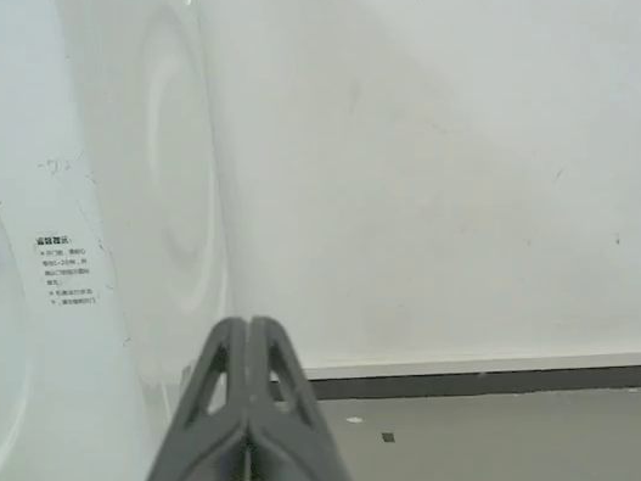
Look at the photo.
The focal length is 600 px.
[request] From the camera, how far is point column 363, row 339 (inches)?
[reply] 37.9 inches
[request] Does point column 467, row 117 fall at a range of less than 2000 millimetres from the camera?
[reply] yes
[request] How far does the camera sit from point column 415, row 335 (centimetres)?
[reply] 96.3 centimetres
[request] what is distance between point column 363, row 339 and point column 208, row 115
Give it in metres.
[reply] 0.423 metres
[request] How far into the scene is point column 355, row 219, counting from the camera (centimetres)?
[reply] 89.6 centimetres
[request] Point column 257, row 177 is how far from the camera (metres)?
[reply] 0.869 metres
